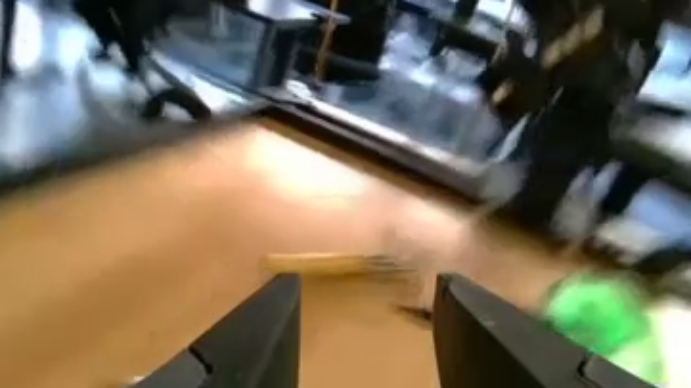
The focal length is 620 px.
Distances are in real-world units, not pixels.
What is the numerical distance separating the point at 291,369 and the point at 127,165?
0.502 m

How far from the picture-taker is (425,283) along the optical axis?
0.540m

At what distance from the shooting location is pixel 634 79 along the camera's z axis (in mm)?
614

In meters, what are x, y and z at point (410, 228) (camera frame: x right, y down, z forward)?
(0.065, 0.035, 0.641)

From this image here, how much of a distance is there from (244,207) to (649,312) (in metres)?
0.427

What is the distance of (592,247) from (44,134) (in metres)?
2.444

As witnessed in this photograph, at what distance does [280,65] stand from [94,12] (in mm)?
1129

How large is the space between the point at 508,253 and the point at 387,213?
5.34 inches

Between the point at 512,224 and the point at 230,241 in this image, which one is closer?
the point at 230,241

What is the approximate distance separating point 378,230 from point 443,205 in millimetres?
151

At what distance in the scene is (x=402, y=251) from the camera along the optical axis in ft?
1.923

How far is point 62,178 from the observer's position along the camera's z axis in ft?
1.599

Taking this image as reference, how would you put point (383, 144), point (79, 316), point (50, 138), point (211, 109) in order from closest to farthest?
1. point (79, 316)
2. point (211, 109)
3. point (383, 144)
4. point (50, 138)

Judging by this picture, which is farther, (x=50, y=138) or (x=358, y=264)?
(x=50, y=138)

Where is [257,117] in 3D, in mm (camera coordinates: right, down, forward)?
(-116, -100, 809)

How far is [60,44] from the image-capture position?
3569mm

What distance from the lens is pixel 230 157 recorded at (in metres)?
0.655

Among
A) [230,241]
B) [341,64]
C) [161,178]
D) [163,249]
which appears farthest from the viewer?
[341,64]

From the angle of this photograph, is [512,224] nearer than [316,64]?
Yes

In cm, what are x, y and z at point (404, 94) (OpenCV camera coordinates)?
(30.5, -52.0, 326.4)

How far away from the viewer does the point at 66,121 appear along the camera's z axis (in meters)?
2.760

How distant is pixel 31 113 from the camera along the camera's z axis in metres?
2.715

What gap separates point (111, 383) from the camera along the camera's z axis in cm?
31.6
